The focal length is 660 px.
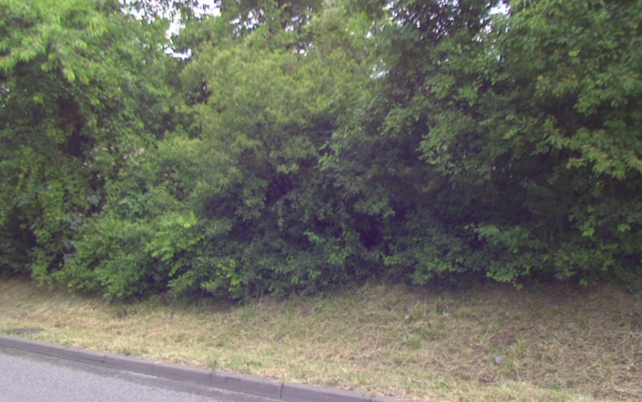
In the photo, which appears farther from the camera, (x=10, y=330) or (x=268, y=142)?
(x=10, y=330)

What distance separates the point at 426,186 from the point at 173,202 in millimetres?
4704

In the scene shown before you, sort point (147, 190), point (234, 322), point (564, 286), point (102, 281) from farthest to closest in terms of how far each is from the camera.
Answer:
1. point (147, 190)
2. point (102, 281)
3. point (234, 322)
4. point (564, 286)

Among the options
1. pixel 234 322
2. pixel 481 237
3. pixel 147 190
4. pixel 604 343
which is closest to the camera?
pixel 604 343

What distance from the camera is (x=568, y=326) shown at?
6.99 metres

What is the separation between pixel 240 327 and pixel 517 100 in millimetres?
4634

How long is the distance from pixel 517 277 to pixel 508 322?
49 centimetres

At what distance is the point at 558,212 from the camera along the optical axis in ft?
25.1

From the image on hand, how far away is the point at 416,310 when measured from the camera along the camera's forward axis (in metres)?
8.04

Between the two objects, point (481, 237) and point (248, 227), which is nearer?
point (481, 237)

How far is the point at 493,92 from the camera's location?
703cm

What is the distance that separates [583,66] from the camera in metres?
6.14

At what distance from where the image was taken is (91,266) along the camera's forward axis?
12.7m

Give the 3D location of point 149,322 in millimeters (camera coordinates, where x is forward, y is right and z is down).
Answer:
(10469, -2822, 1927)

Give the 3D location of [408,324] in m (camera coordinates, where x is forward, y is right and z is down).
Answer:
(7.93, 1.04, 1.44)

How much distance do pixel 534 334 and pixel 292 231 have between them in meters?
3.79

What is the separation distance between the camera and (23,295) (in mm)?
14463

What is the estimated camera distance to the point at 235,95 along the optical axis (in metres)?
8.61

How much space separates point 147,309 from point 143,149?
337cm

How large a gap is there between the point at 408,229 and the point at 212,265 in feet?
11.9

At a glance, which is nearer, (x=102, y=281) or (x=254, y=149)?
(x=254, y=149)

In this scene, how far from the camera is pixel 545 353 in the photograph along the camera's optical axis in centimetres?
665

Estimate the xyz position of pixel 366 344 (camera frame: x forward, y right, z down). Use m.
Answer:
(7.83, 0.53, 1.66)
